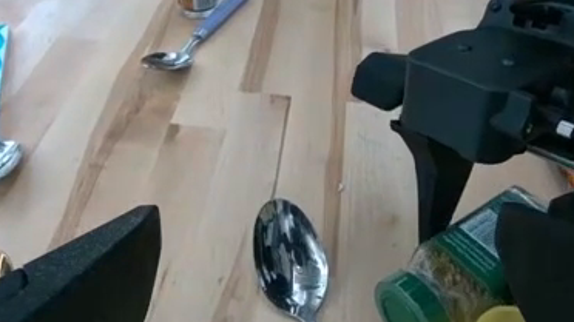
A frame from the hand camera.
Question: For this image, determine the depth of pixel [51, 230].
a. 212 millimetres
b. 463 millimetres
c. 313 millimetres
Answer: c.

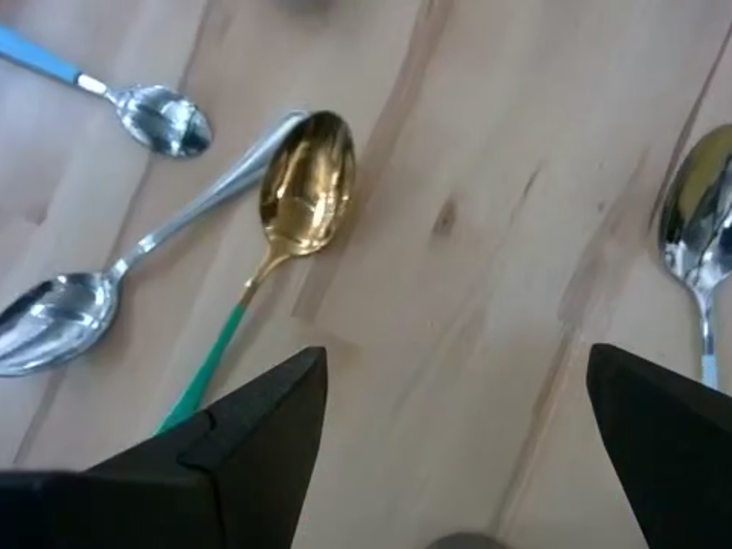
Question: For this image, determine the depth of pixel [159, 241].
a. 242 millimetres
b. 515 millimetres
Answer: a.

